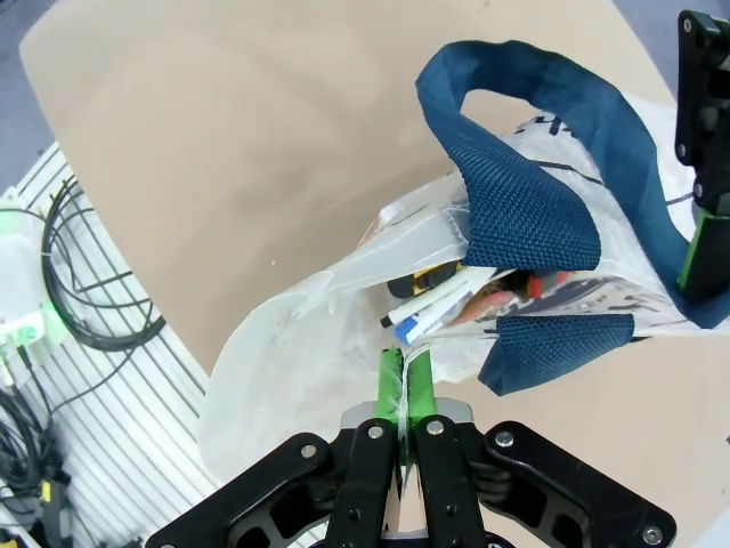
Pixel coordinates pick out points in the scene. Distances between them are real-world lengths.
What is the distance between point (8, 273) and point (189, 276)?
0.329 metres

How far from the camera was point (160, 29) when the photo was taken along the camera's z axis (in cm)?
32.6

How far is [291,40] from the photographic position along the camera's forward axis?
0.338m

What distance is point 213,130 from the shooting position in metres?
0.344

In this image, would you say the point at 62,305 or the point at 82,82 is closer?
the point at 82,82

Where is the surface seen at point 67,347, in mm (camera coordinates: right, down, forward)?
(-437, 96, 491)

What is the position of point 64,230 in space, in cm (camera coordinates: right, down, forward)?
(-42.6, -7.4, 47.2)

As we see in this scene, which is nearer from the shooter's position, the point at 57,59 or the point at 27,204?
the point at 57,59

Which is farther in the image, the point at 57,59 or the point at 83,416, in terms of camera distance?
the point at 83,416

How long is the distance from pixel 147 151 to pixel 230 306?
6.70 inches

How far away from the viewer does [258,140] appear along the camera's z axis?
34.8 cm

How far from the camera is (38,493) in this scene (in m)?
0.471

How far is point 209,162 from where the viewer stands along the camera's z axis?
347 millimetres

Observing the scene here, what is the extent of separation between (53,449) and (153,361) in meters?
0.258

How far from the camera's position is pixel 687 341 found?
1.315 ft

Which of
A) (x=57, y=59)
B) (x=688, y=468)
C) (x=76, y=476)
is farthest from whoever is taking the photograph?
(x=76, y=476)

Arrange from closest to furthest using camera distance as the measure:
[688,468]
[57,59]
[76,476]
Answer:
[57,59]
[688,468]
[76,476]

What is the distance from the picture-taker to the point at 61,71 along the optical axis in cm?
32.0

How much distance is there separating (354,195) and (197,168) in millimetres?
146

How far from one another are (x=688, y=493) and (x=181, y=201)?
2.586 ft

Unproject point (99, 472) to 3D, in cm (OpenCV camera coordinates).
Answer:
(-42.3, 30.1, 51.1)

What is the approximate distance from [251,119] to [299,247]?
0.413 feet

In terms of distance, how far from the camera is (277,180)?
0.353 meters
